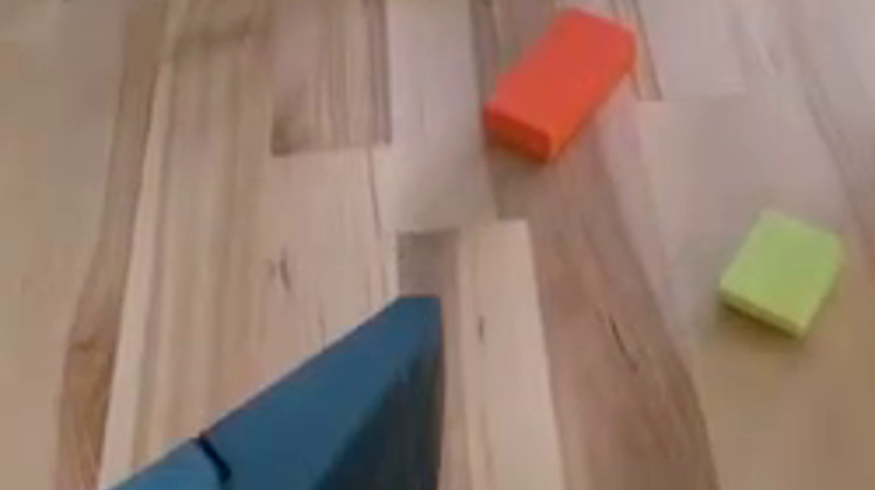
Side to side, the width of the yellow-green block seen at (782, 271) is about 31 mm.
The red block seen at (561, 78) has a width of 36 mm.
The distance from the camera to the red block seen at (561, 78) is 415 mm.
